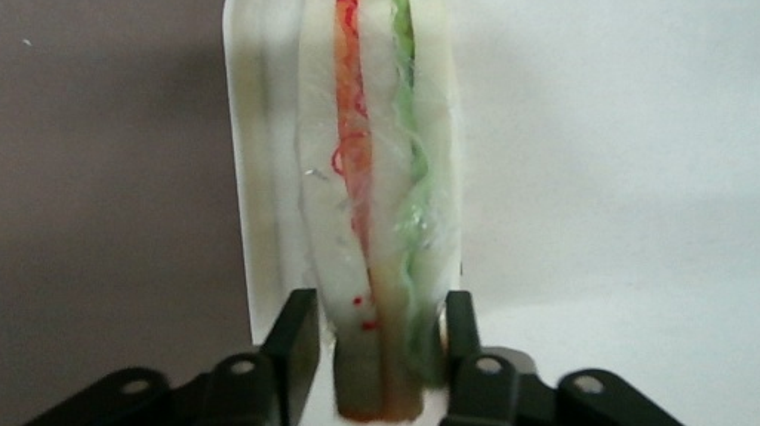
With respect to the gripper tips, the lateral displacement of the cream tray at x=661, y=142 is 11 cm right.
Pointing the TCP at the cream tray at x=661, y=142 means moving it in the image up.
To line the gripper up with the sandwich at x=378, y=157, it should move 0 cm left and 5 cm up.
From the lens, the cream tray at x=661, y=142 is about 24 cm away.
